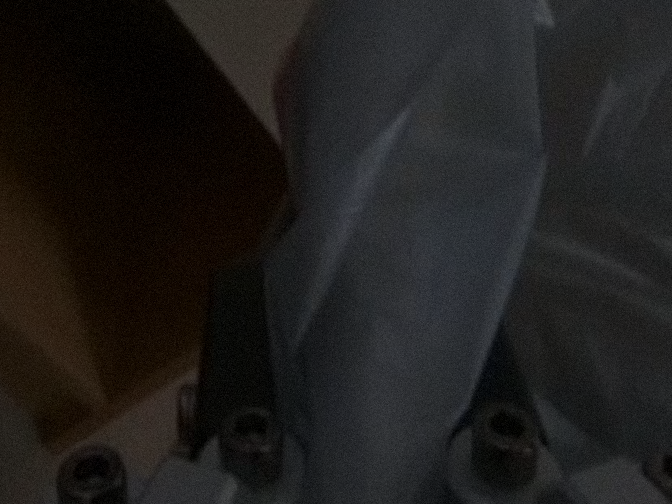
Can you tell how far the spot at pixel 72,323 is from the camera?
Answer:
21.3 inches
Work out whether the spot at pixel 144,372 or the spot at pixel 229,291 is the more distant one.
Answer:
the spot at pixel 144,372
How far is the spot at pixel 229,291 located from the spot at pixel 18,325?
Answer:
16.5 inches
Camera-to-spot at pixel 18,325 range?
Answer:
19.7 inches
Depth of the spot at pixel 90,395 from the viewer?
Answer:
21.2 inches
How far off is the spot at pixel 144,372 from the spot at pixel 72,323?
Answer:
2.3 inches
